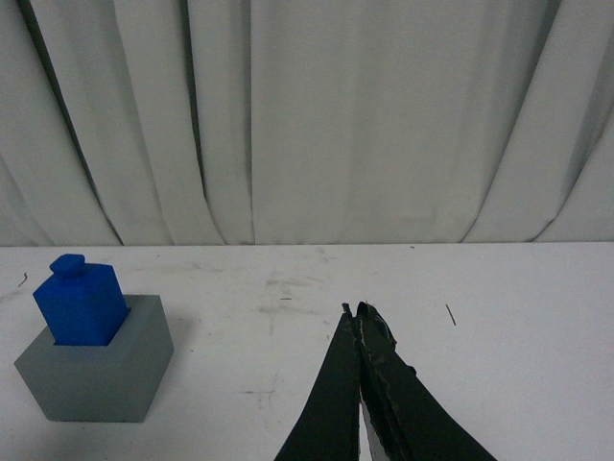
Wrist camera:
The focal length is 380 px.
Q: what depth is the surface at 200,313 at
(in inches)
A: 19.1 inches or so.
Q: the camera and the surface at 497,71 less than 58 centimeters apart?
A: yes
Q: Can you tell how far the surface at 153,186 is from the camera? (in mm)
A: 544 millimeters or so.
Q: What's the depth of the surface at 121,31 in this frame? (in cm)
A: I'd estimate 41.0 centimeters.
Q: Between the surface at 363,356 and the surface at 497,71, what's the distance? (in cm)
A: It comes to 48.8 centimeters.
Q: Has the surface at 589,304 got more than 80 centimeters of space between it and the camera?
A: no
